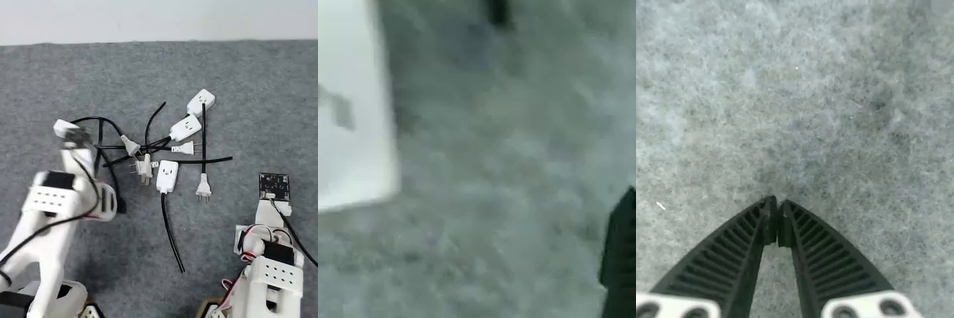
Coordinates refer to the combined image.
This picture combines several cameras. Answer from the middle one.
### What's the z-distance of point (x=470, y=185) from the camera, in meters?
I'd estimate 0.149 meters.

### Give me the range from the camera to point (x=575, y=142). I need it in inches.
Depth: 5.9 inches.

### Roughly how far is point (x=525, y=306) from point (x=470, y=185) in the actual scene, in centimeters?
approx 3.5 centimeters

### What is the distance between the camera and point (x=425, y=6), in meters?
0.130 meters or so.

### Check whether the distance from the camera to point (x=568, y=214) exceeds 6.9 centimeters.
yes

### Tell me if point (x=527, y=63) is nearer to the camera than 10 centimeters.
no

